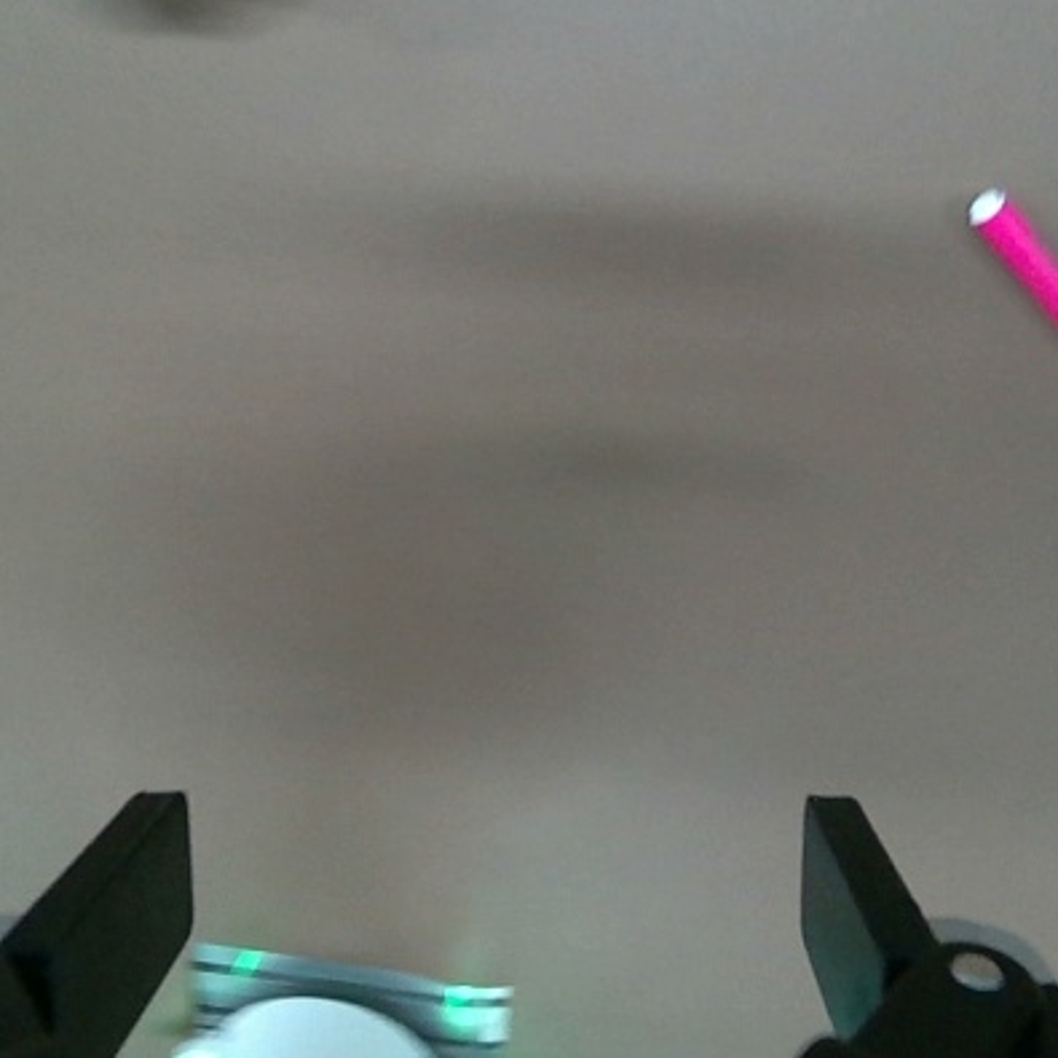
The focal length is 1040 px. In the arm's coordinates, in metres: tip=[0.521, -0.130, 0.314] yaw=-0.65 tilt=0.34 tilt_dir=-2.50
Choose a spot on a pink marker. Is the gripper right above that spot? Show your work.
Pink marker: pixel (995, 215)
Going straight down, the gripper lands at: (609, 277)
Offset right in the picture ≈ 0.159 m
Offset up in the picture ≈ 0.029 m
Picture right, in the arm's axes = (cos(yaw), sin(yaw)) = (cos(-0.65), sin(-0.65)) = (0.796, -0.605)
Picture up, in the arm's axes = (-sin(yaw), cos(yaw)) = (0.605, 0.796)
Move = offset right · picture right + offset up · picture up = 0.159 · (0.796, -0.605) + 0.029 · (0.605, 0.796) = (0.144, -0.073) m
Target = tip + move = (0.521, -0.130) + (0.144, -0.073) = (0.665, -0.203) m
Distance to move = √(0.144² + (-0.073)²) = 0.161 m
Lined up (within 0.02 m)? 0.161 ≥ 0.02, so no
